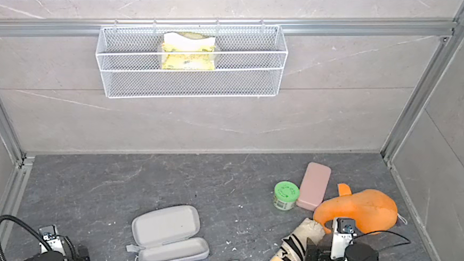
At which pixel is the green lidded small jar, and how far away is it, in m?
(286, 193), 1.072 m
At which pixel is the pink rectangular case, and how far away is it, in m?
(316, 181), 1.128 m
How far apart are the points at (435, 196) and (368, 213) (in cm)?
24.7
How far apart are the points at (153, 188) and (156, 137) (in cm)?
17.9
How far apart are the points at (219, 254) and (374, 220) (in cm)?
40.7
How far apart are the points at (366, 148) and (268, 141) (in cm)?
32.8
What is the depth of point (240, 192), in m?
1.139
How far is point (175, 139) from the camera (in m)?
1.232
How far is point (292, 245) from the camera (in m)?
0.964
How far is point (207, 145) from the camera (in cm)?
126.0
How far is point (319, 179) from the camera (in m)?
1.135
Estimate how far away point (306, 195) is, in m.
1.094
